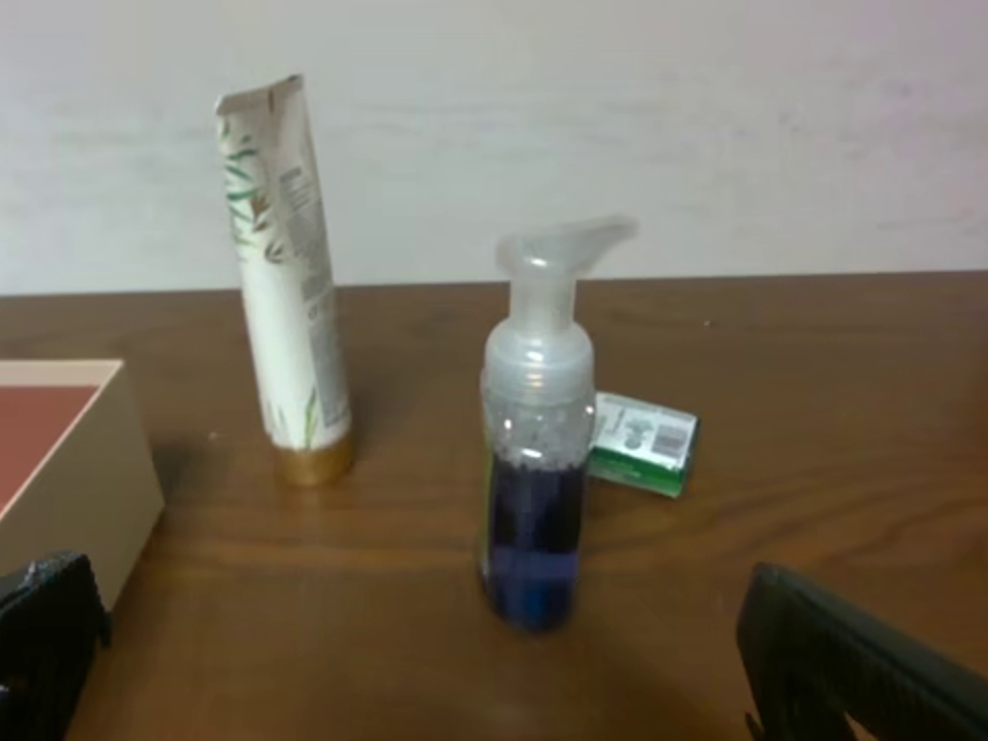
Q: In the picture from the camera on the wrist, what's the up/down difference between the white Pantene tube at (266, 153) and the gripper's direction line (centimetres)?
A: up by 3.5
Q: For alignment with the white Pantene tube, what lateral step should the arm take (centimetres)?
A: left by 6.4
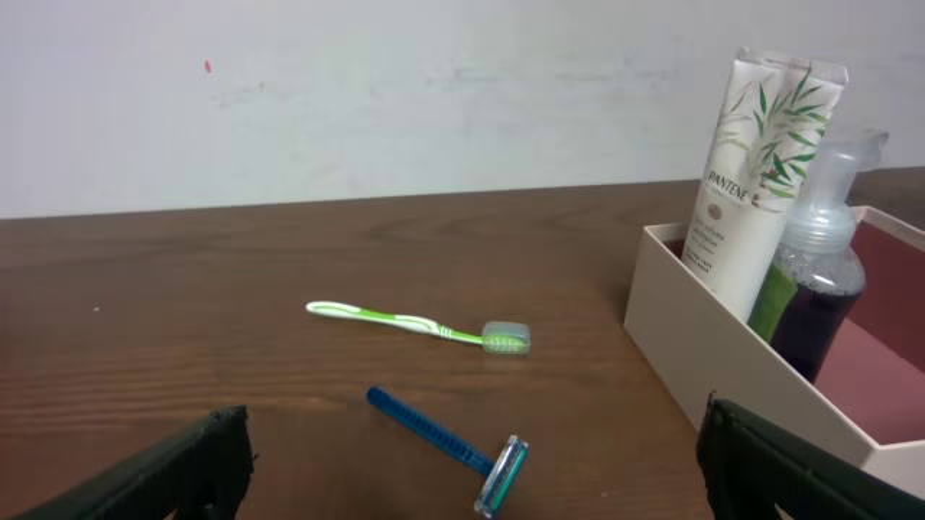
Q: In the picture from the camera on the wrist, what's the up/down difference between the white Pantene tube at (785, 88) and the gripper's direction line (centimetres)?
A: up by 4.7
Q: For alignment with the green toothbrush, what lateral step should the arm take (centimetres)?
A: right by 3.1
